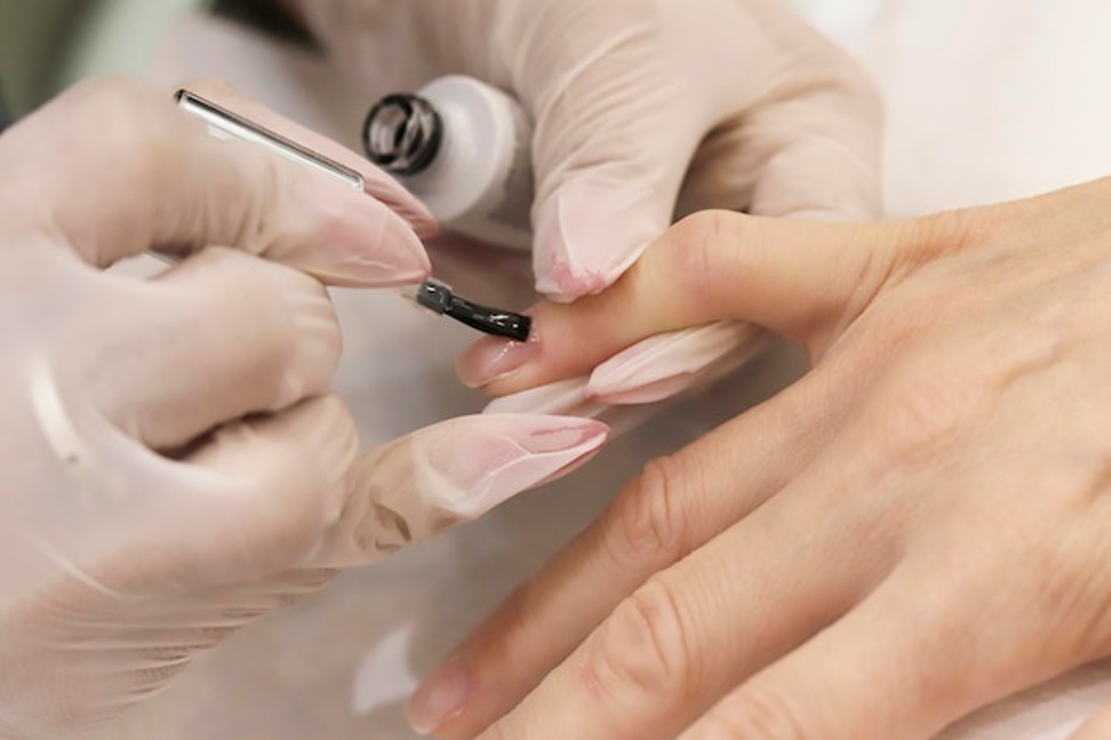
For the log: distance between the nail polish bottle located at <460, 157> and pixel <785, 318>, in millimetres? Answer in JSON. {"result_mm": 60}
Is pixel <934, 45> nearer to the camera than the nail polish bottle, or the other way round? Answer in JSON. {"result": "nail polish bottle"}
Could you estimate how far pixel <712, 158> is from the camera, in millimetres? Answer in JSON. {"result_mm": 278}
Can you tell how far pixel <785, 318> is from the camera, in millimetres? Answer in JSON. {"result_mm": 246}
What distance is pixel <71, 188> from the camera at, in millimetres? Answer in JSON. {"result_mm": 190}
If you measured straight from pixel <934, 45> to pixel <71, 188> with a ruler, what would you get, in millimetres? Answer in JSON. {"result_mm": 178}
